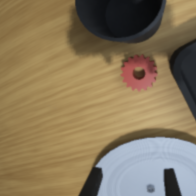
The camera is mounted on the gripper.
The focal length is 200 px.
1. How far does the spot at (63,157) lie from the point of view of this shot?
about 0.344 m
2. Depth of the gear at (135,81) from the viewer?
about 0.253 m
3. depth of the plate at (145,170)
about 0.303 m
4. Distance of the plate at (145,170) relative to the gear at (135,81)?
about 0.149 m
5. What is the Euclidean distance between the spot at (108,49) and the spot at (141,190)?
about 0.236 m
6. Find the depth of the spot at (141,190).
about 0.316 m
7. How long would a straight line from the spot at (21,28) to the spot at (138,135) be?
about 0.253 m
